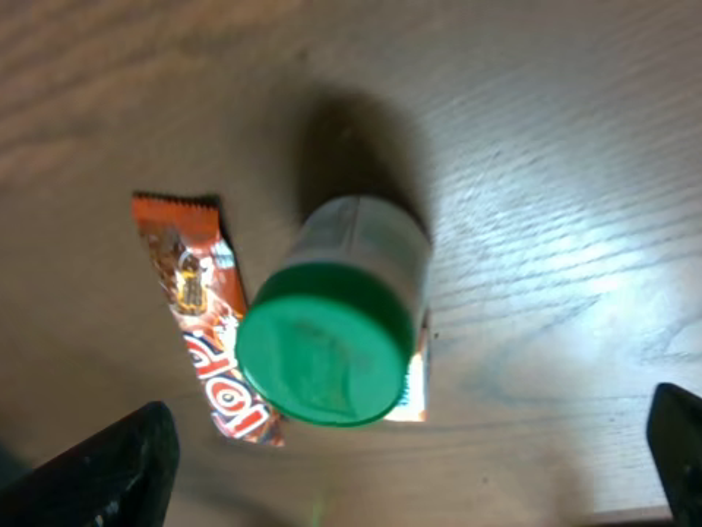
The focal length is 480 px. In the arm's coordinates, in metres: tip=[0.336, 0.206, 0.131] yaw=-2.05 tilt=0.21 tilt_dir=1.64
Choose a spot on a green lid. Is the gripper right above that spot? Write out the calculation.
Green lid: pixel (323, 350)
Where the gripper would land: (461, 178)
Offset right in the picture ≈ -0.040 m
Offset up in the picture ≈ -0.036 m
Picture right, in the arm's axes = (cos(yaw), sin(yaw)) = (cos(-2.05), sin(-2.05)) = (-0.461, -0.887)
Picture up, in the arm's axes = (-sin(yaw), cos(yaw)) = (0.887, -0.461)
Move = offset right · picture right + offset up · picture up = -0.040 · (-0.461, -0.887) + (-0.036) · (0.887, -0.461) = (-0.013, 0.052) m
Target = tip + move = (0.336, 0.206) + (-0.013, 0.052) = (0.323, 0.258) m
Length of the move = √((-0.013)² + 0.052²) = 0.054 m
Lined up (within 0.02 m)? 0.054 ≥ 0.02, so no
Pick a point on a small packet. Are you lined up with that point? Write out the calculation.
Small packet: pixel (177, 221)
Where the gripper would land: (461, 178)
Offset right in the picture ≈ -0.144 m
Offset up in the picture ≈ -0.030 m
Picture right, in the arm's axes = (cos(yaw), sin(yaw)) = (cos(-2.05), sin(-2.05)) = (-0.461, -0.887)
Picture up, in the arm's axes = (-sin(yaw), cos(yaw)) = (0.887, -0.461)
Move = offset right · picture right + offset up · picture up = -0.144 · (-0.461, -0.887) + (-0.030) · (0.887, -0.461) = (0.040, 0.142) m
Target = tip + move = (0.336, 0.206) + (0.040, 0.142) = (0.376, 0.348) m
Length of the move = √(0.040² + 0.142²) = 0.148 m
Lined up (within 0.02 m)? 0.148 ≥ 0.02, so no
